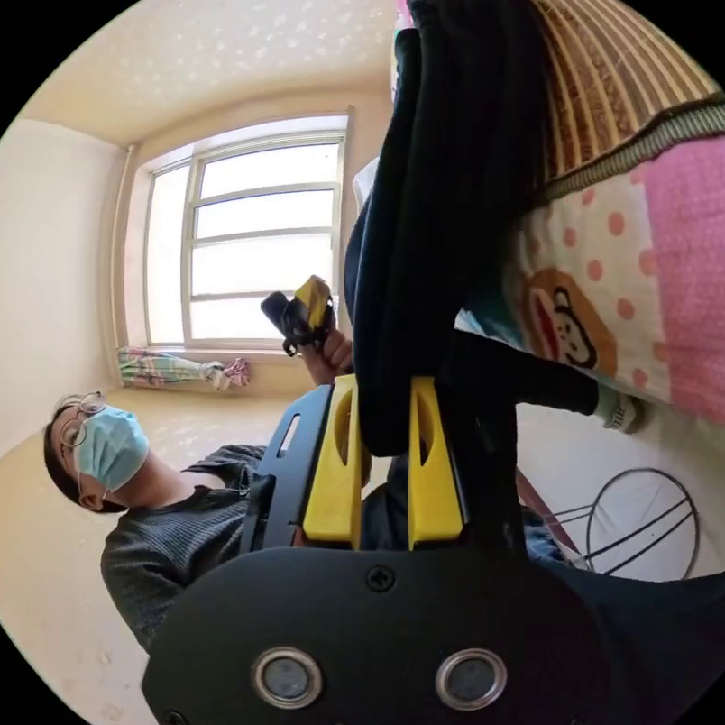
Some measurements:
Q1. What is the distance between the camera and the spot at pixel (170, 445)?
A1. About 1.25 metres.

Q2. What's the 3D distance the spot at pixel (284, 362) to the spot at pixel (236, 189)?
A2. About 1.56 metres.

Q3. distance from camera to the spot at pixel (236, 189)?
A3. About 1.78 metres.

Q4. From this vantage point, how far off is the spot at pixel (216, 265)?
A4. About 1.93 metres.

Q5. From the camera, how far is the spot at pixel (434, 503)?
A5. About 0.06 metres.

